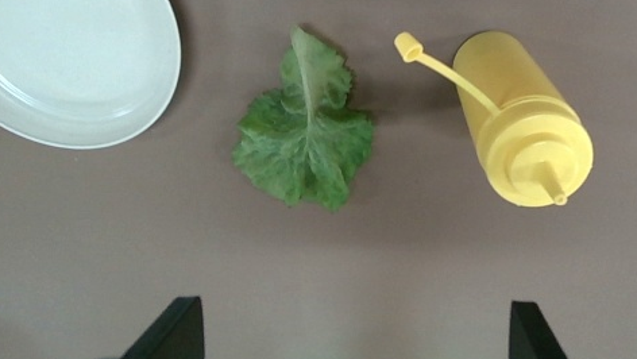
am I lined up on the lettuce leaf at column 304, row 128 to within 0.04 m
nope
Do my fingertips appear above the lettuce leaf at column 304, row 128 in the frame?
nope
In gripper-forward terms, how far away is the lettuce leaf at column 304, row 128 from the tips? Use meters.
0.29 m
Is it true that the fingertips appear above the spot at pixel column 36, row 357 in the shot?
yep
